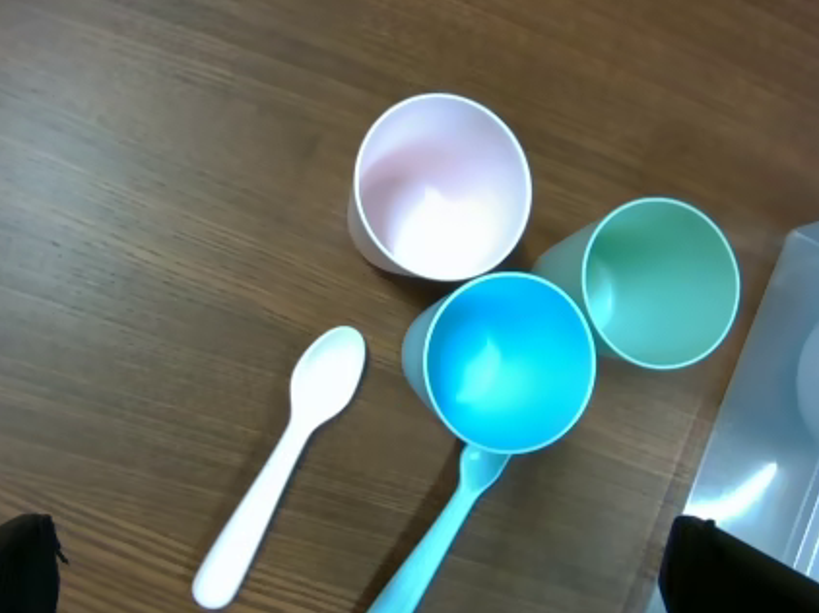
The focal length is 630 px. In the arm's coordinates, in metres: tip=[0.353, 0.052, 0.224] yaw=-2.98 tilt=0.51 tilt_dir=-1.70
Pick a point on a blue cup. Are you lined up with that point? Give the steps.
Blue cup: pixel (499, 348)
Spot straight below the gripper: (289, 403)
Offset right in the picture ~ 0.109 m
Offset up in the picture ~ 0.030 m
Picture right, in the arm's axes = (cos(yaw), sin(yaw)) = (cos(-2.98), sin(-2.98)) = (-0.987, -0.161)
Picture up, in the arm's axes = (-sin(yaw), cos(yaw)) = (0.161, -0.987)
Move = offset right * picture right + offset up * picture up = 0.109 * (-0.987, -0.161) + 0.030 * (0.161, -0.987) = (-0.103, -0.047) m
Target = tip + move = (0.353, 0.052) + (-0.103, -0.047) = (0.250, 0.005) m
Length of the move = sqrt((-0.103)**2 + (-0.047)**2) = 0.113 m
Lined up (within 0.02 m)? 0.113 >= 0.02, so no
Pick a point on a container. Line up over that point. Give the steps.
Container: pixel (792, 489)
Spot straight below the gripper: (289, 403)
Offset right in the picture ~ 0.231 m
Offset up in the picture ~ -0.035 m
Picture right, in the arm's axes = (cos(yaw), sin(yaw)) = (cos(-2.98), sin(-2.98)) = (-0.987, -0.161)
Picture up, in the arm's axes = (-sin(yaw), cos(yaw)) = (0.161, -0.987)
Move = offset right * picture right + offset up * picture up = 0.231 * (-0.987, -0.161) + (-0.035) * (0.161, -0.987) = (-0.234, -0.003) m
Target = tip + move = (0.353, 0.052) + (-0.234, -0.003) = (0.119, 0.049) m
Length of the move = sqrt((-0.234)**2 + (-0.003)**2) = 0.234 m
Lined up before moving (within 0.02 m)? 0.234 >= 0.02, so no
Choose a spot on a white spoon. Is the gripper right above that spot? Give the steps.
White spoon: pixel (330, 363)
Spot straight below the gripper: (289, 403)
Offset right in the picture ~ 0.021 m
Offset up in the picture ~ 0.021 m
Picture right, in the arm's axes = (cos(yaw), sin(yaw)) = (cos(-2.98), sin(-2.98)) = (-0.987, -0.161)
Picture up, in the arm's axes = (-sin(yaw), cos(yaw)) = (0.161, -0.987)
Move = offset right * picture right + offset up * picture up = 0.021 * (-0.987, -0.161) + 0.021 * (0.161, -0.987) = (-0.017, -0.024) m
Target = tip + move = (0.353, 0.052) + (-0.017, -0.024) = (0.336, 0.028) m
Length of the move = sqrt((-0.017)**2 + (-0.024)**2) = 0.029 m
Lined up (within 0.02 m)? 0.029 >= 0.02, so no
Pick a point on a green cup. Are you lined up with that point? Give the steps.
Green cup: pixel (645, 266)
Spot straight below the gripper: (289, 403)
Offset right in the picture ~ 0.184 m
Offset up in the picture ~ 0.074 m
Picture right, in the arm's axes = (cos(yaw), sin(yaw)) = (cos(-2.98), sin(-2.98)) = (-0.987, -0.161)
Picture up, in the arm's axes = (-sin(yaw), cos(yaw)) = (0.161, -0.987)
Move = offset right * picture right + offset up * picture up = 0.184 * (-0.987, -0.161) + 0.074 * (0.161, -0.987) = (-0.170, -0.103) m
Target = tip + move = (0.353, 0.052) + (-0.170, -0.103) = (0.183, -0.051) m
Length of the move = sqrt((-0.170)**2 + (-0.103)**2) = 0.199 m
Lined up (within 0.02 m)? 0.199 >= 0.02, so no
